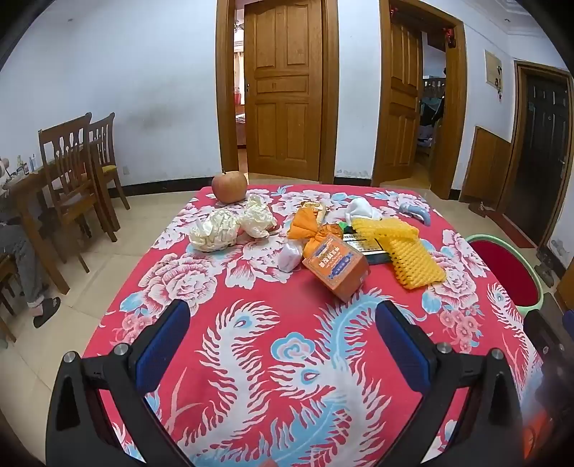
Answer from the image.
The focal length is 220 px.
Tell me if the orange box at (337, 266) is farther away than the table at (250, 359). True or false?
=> True
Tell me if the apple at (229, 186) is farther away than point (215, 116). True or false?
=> False
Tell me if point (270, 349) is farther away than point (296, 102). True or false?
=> False
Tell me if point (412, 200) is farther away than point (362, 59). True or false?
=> False
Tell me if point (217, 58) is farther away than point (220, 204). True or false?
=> True
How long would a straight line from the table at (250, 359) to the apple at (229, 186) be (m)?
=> 0.312m
